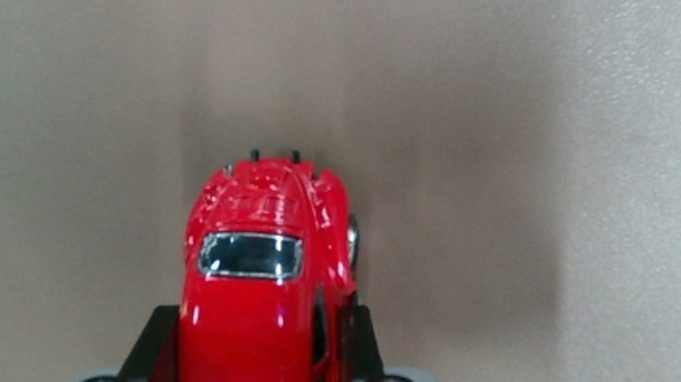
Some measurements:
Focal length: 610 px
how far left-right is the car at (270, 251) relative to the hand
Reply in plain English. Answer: The left/right gap between the gripper fingers and the car measures 0.4 cm right.
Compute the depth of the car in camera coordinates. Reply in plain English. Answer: The range from the camera to the car is 14.0 cm.
